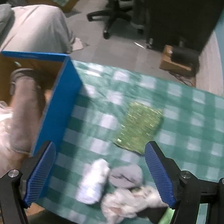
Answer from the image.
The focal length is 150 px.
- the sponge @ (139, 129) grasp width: 7.5 centimetres
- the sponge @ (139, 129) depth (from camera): 30.8 centimetres
